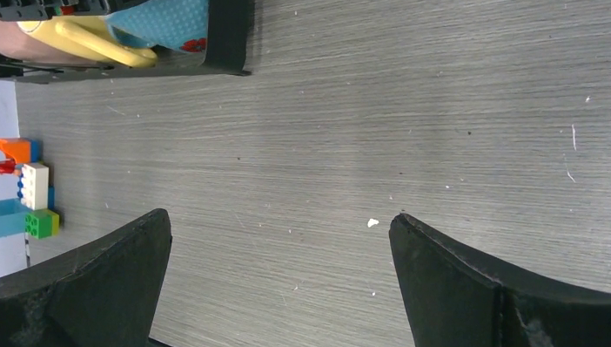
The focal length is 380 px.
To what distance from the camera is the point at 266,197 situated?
1.216 feet

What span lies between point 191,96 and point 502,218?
1.037 ft

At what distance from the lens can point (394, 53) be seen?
0.302 meters

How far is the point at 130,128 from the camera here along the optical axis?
45.4 centimetres

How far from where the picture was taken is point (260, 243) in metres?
0.380

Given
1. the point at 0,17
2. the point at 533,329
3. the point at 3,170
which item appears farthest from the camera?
the point at 3,170

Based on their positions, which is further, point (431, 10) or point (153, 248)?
point (431, 10)

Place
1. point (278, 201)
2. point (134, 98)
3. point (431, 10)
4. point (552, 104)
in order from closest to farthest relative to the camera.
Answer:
point (552, 104), point (431, 10), point (278, 201), point (134, 98)

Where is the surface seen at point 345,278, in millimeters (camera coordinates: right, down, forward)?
(36, 94, 340)

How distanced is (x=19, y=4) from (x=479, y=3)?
29.4 cm

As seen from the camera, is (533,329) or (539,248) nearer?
(533,329)

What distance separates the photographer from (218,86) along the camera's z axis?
15.19 inches

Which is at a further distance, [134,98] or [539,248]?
[134,98]

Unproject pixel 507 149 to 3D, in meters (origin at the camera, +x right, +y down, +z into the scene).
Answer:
(0.143, -0.017, 0.272)

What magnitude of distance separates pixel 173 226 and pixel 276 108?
7.67 inches

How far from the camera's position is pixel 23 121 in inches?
22.45

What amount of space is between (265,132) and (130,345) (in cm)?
27.2

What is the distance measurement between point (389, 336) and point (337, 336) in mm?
50

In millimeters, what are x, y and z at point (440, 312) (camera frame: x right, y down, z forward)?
(37, 38, 104)

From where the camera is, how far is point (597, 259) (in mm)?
255

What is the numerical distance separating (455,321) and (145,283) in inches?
3.67

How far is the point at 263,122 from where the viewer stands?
0.364 m

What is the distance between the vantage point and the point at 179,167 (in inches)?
16.60
